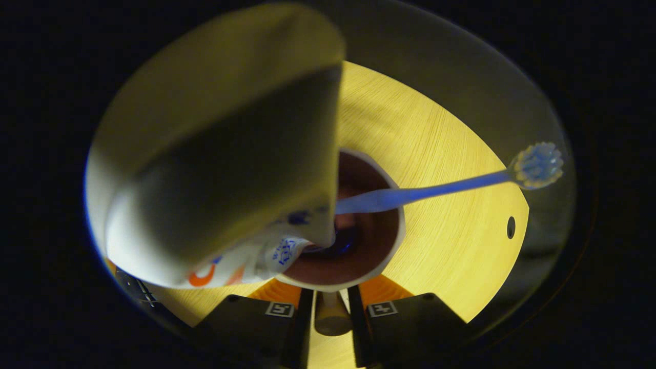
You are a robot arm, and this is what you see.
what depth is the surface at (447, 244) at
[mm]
163
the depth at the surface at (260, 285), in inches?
5.6
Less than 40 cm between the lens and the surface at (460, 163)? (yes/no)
Yes
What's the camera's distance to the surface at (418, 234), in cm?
16.6
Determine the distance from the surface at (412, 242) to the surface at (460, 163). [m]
0.164
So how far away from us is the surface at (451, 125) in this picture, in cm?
21.6
